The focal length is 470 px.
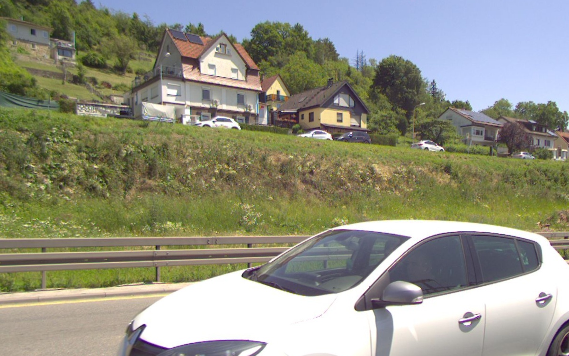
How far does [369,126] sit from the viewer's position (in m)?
75.7

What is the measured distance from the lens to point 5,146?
67.1ft

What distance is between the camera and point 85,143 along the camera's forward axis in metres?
22.7

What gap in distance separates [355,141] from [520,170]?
18394mm

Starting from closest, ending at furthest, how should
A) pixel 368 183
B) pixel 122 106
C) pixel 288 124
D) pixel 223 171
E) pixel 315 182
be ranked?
pixel 223 171 → pixel 315 182 → pixel 368 183 → pixel 122 106 → pixel 288 124

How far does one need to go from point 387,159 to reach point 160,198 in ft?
83.2

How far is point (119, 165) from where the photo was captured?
22832 mm

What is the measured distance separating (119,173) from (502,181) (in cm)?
3374

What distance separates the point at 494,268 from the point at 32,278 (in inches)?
323

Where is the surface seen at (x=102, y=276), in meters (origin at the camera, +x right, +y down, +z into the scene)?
(-3.54, 1.85, 9.15)

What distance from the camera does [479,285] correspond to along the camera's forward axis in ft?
10.7

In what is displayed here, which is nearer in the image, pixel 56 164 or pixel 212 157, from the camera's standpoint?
pixel 56 164

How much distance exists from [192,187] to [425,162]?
25852 mm

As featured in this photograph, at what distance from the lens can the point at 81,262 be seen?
8.40 metres

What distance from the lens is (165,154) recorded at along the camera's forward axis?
25.7m

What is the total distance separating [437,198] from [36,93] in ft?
115

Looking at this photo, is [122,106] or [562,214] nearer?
[562,214]

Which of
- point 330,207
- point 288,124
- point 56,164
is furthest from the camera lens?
point 288,124

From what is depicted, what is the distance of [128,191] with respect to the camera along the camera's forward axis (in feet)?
71.3

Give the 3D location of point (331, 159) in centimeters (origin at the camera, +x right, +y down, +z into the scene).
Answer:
(349, -128, 3443)

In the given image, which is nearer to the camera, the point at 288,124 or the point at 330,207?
the point at 330,207

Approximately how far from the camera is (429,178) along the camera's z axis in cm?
3872

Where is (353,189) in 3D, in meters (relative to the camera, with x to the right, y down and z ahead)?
(4.64, 0.76, 30.91)
